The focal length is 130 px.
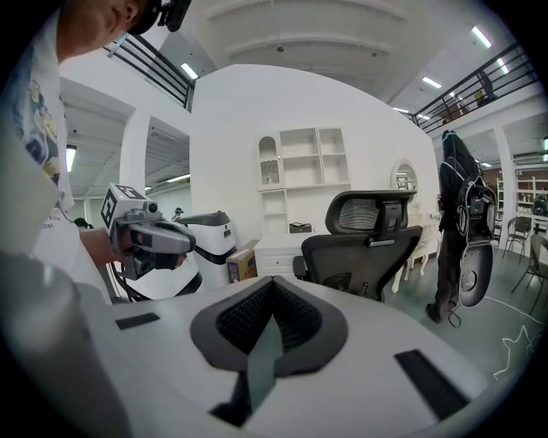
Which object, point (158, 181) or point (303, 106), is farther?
point (158, 181)

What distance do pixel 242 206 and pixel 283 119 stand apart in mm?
1227

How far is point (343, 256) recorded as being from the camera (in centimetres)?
44.0

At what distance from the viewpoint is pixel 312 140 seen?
141.4 cm

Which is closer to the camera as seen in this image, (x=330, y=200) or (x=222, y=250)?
(x=222, y=250)

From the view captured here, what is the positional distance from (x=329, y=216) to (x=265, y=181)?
1.045 m

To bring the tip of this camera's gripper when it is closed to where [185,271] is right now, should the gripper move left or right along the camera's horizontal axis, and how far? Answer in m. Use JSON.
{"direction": "left", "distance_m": 0.563}

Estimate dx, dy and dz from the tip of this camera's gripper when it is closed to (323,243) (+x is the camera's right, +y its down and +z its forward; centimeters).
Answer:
(16.7, 4.2, 30.4)

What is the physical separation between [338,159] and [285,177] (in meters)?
0.654

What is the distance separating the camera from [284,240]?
3.855 feet

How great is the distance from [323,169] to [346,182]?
0.912ft

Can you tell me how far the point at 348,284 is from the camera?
550mm

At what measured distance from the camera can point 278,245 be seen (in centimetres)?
107.5

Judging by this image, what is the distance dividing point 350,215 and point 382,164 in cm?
159.7

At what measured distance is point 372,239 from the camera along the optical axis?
342 mm

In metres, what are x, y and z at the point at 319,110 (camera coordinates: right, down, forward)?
(0.568, -1.330, 1.336)

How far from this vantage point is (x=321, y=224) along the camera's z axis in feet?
4.740

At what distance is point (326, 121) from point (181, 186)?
5.122 m

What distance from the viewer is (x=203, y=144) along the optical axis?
64.03 inches

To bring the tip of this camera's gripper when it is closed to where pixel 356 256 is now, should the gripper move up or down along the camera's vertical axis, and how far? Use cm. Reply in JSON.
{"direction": "down", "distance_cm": 10.7}

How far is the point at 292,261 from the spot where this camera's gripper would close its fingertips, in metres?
0.962

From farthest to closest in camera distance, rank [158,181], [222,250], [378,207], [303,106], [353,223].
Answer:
[158,181]
[303,106]
[222,250]
[353,223]
[378,207]

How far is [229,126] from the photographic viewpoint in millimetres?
1527

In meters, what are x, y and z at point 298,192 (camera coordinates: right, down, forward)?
(0.266, -0.264, 1.457)

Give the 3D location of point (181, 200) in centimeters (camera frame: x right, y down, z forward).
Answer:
(-360.5, -55.0, 430.3)

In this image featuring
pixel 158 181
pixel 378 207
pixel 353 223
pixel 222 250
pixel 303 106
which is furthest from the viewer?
pixel 158 181

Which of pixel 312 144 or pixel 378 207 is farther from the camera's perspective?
pixel 312 144
